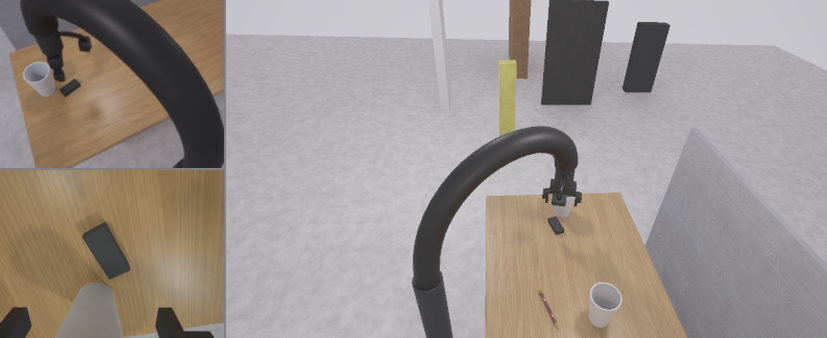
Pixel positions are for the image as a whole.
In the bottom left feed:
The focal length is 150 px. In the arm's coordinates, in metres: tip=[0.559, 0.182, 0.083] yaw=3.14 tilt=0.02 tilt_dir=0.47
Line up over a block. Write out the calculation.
Block: at (106, 251)
Going straight down, the gripper lands at: (102, 257)
Gap right in the picture ≈ 0.006 m
Gap up in the picture ≈ 0.009 m
Picture right, in the arm's axes = (cos(yaw), sin(yaw)) = (cos(3.14), sin(3.14)) = (-1.000, 0.002)
Picture up, in the arm's axes = (-sin(yaw), cos(yaw)) = (-0.002, -1.000)
Move = gap right * picture right + gap up * picture up = 0.006 * (-1.000, 0.002) + 0.009 * (-0.002, -1.000) = (-0.006, -0.009) m
New position = tip + move = (0.559, 0.182) + (-0.006, -0.009) = (0.553, 0.173) m
Length of the move = sqrt((-0.006)^2 + (-0.009)^2) = 0.011 m
Lined up already (within 0.02 m)? 0.011 < 0.02, so yes
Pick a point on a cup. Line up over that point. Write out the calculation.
Cup: at (92, 314)
Going straight down, the gripper lands at: (102, 257)
Gap right in the picture ≈ -0.007 m
Gap up in the picture ≈ -0.043 m
Picture right, in the arm's axes = (cos(yaw), sin(yaw)) = (cos(3.14), sin(3.14)) = (-1.000, 0.002)
Picture up, in the arm's axes = (-sin(yaw), cos(yaw)) = (-0.002, -1.000)
Move = gap right * picture right + gap up * picture up = -0.007 * (-1.000, 0.002) + (-0.043) * (-0.002, -1.000) = (0.007, 0.043) m
New position = tip + move = (0.559, 0.182) + (0.007, 0.043) = (0.566, 0.225) m
Length of the move = sqrt(0.007^2 + 0.043^2) = 0.044 m
Lined up already (within 0.02 m)? 0.044 >= 0.02, so no
